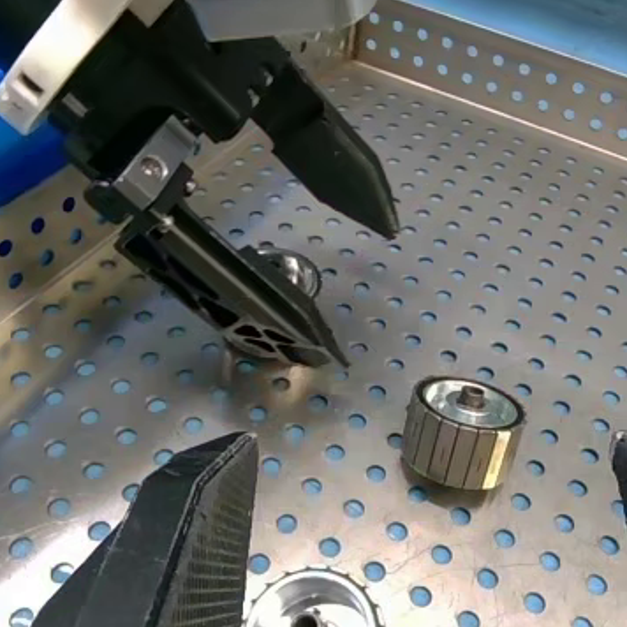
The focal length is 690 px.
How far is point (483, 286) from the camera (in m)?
0.298
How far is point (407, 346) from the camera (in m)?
0.271
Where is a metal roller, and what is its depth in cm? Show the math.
Pixel: (462, 432)
Endpoints: (406, 415), (513, 451)
Span in the image = sqrt((513 - 406)^2 + (451 - 415)^2) = 113 px
True span ≈ 3.5 cm
Distance from the camera = focal length * true span / span in the image = 690 * 3.5 / 113 = 21.4 cm
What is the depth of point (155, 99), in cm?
18.1
